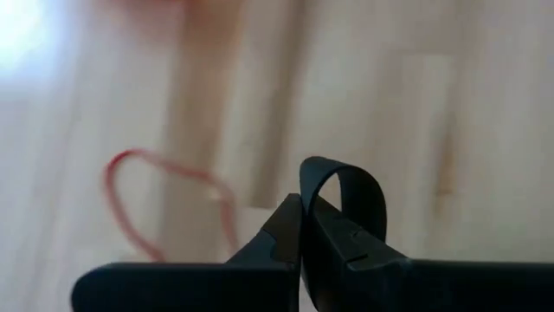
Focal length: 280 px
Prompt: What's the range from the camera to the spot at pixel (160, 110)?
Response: Around 0.187 metres

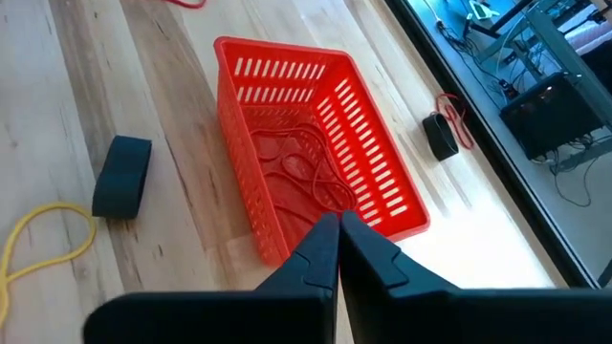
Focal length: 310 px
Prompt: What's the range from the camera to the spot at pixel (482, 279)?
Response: Around 0.291 metres

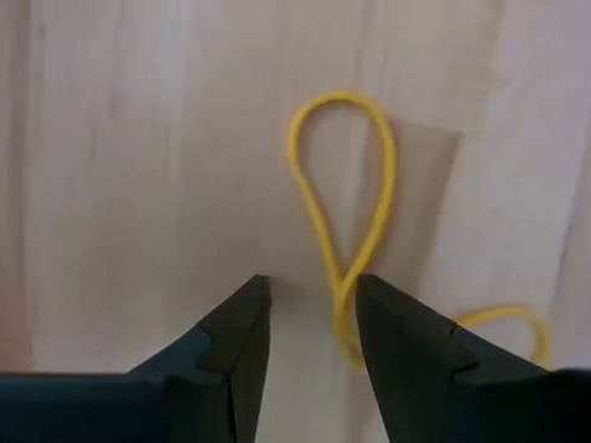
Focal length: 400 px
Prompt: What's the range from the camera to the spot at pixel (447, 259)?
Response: Around 0.124 metres

